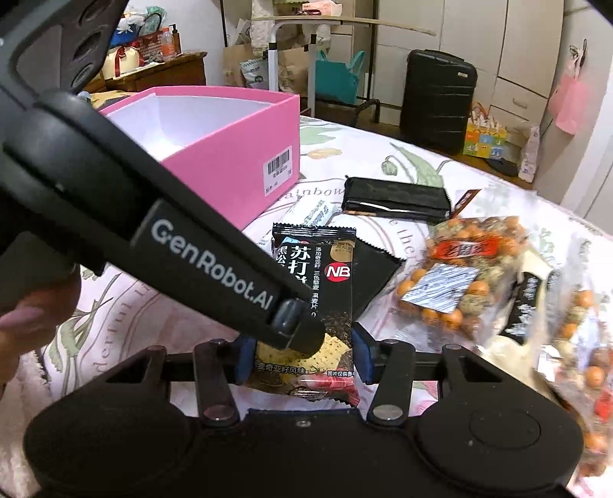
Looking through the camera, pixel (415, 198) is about 0.278 m away.
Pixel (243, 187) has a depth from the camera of 0.243 m.
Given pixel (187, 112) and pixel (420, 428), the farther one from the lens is pixel (187, 112).
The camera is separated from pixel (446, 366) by 0.076 m.
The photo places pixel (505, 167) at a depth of 1.231 m.
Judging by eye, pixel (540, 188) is 1.045 m from the camera.
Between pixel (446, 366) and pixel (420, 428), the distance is 0.034 m.
